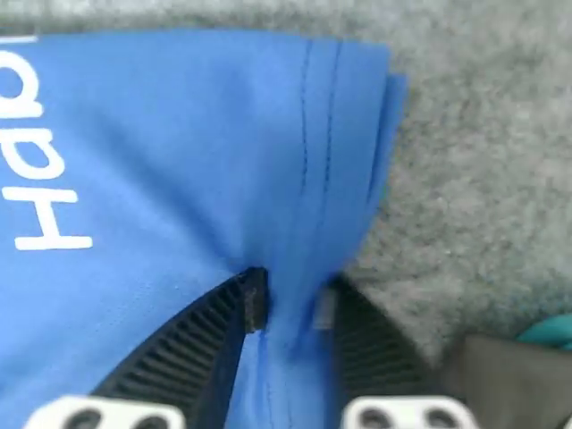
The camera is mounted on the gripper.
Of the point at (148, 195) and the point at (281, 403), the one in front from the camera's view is the point at (148, 195).
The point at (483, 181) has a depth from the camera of 13 cm.
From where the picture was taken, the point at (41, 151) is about 12 cm away.
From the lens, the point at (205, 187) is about 12 cm away.
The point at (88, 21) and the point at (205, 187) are 6 cm apart.
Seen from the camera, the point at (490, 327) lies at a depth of 15 cm.
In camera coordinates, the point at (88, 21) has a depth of 11 cm.
